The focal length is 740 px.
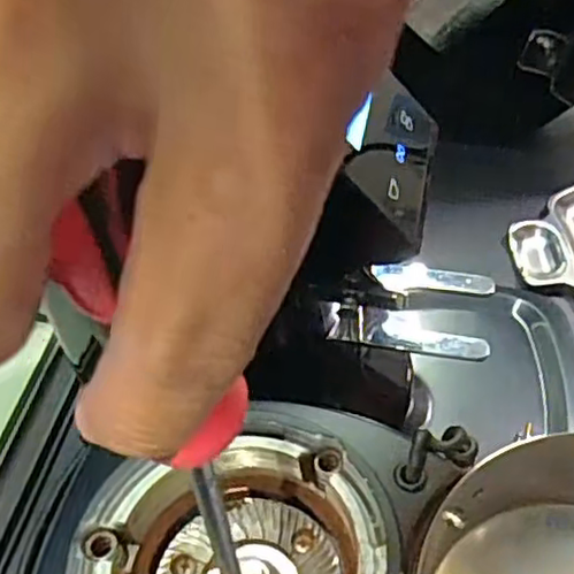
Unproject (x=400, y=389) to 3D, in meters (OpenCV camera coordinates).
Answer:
(0.089, 0.079, 0.565)

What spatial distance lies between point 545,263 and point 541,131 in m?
0.179

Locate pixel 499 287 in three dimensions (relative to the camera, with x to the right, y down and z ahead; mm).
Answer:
(182, 0, 621)

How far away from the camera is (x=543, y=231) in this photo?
0.653m

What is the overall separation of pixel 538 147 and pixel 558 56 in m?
0.164

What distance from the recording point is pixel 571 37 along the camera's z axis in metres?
0.831

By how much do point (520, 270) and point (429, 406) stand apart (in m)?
0.152

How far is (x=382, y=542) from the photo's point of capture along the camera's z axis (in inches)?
8.95

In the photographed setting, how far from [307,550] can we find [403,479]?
0.046 metres

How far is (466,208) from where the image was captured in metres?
0.682

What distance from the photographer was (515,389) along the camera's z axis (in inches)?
22.69

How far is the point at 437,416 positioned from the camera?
0.578m

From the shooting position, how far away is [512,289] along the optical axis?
24.45 inches

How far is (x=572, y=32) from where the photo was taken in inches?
32.66

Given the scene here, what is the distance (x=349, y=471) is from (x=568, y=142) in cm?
60.8

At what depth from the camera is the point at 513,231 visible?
659 millimetres

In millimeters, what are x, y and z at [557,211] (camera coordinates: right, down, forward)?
(250, -70, 670)
